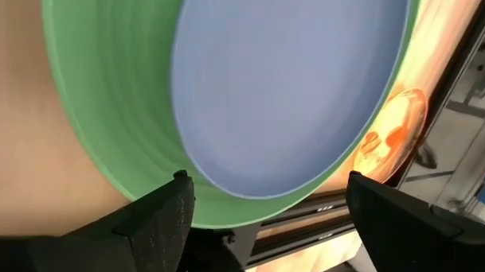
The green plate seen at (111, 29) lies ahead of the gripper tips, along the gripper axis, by 1.7in.
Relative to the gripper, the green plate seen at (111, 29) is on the left.
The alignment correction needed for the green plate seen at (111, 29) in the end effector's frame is 3.2in to the left and 2.4in up.
